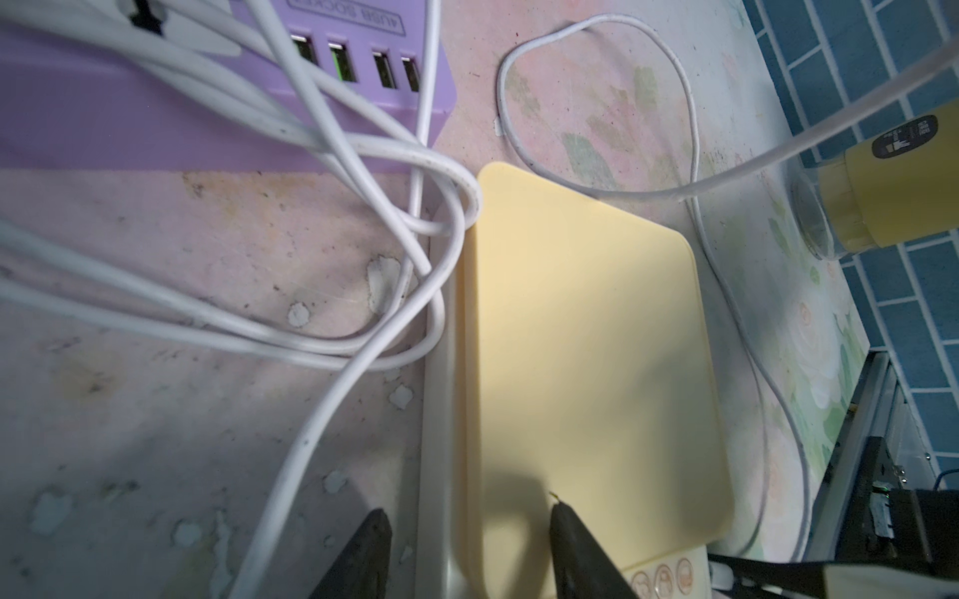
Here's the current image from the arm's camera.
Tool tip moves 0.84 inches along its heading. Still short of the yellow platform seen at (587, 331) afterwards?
yes
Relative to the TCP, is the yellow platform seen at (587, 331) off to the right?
yes
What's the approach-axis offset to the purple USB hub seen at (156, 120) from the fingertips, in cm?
around 2.6 centimeters
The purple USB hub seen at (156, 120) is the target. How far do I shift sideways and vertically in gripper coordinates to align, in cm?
left: 7.2 centimeters, up: 9.2 centimeters
